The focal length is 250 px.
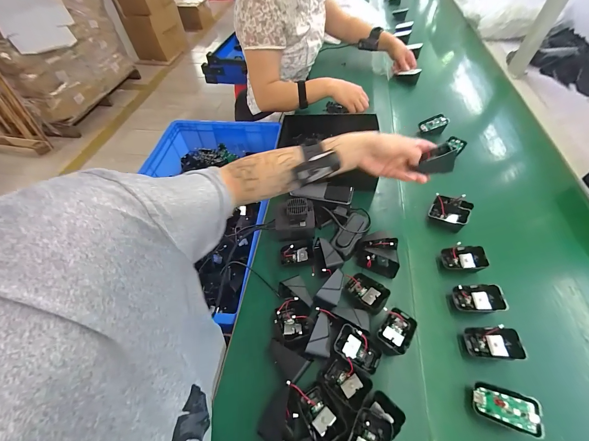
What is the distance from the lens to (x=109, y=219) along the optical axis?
192mm

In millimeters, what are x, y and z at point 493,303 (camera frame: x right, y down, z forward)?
(318, 133, 407)

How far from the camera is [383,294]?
416 mm

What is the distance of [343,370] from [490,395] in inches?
7.70

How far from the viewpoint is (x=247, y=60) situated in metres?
0.73

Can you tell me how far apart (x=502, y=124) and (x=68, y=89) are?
2867mm

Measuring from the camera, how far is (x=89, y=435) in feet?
0.52

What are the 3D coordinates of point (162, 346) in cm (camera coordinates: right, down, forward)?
(-11.4, 11.0, 22.1)

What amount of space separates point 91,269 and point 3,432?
0.09m

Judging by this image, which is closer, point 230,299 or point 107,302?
point 107,302

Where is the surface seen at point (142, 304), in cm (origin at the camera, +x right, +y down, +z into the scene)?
(-12.6, 7.0, 21.0)

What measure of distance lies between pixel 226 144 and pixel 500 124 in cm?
120.6

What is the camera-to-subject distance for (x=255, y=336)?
409 millimetres

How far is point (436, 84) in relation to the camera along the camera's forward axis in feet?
2.76

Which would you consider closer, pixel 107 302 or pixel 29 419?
pixel 29 419

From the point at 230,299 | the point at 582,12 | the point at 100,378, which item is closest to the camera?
the point at 100,378

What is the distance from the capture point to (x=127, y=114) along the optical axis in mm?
2351

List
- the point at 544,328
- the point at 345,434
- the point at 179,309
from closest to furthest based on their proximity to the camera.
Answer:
the point at 179,309, the point at 345,434, the point at 544,328

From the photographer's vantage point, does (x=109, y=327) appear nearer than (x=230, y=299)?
Yes

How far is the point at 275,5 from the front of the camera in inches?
26.13

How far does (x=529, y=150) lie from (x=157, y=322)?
1588 millimetres

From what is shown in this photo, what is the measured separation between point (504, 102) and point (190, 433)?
1.46 m

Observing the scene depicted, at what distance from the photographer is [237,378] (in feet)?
1.24
